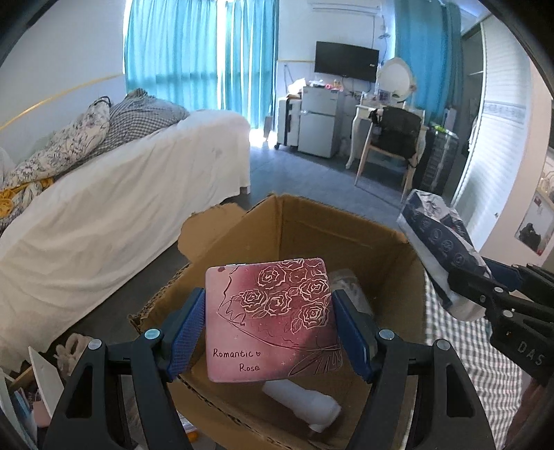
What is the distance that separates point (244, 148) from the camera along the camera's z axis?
1.271 metres

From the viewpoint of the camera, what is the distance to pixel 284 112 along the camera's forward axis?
211.0 cm

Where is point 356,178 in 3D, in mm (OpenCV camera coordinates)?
(777, -516, 1717)

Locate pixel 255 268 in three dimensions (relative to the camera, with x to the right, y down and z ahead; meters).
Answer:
(-0.007, 0.017, 0.116)

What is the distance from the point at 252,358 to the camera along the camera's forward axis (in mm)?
91

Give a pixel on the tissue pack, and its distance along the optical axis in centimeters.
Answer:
[436, 239], 13.1 centimeters

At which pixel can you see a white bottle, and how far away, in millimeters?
[305,405], 184 millimeters

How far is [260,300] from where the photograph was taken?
10.7 centimetres

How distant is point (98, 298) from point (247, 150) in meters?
1.190

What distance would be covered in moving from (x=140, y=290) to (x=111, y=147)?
2.421 feet

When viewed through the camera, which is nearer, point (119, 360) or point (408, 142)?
point (119, 360)

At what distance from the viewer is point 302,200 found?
0.316 meters

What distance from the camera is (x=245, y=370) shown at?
0.286 feet

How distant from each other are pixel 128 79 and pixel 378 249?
265.8cm

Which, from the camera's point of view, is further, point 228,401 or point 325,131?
point 325,131

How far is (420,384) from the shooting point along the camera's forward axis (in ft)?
0.169

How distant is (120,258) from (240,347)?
89.0 cm

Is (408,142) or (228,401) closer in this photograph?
(228,401)

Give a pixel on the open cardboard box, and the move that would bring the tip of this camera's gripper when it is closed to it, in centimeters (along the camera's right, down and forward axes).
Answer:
[329, 235], offset (9.6, -3.7, 19.6)

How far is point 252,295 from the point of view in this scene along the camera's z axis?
0.109 m
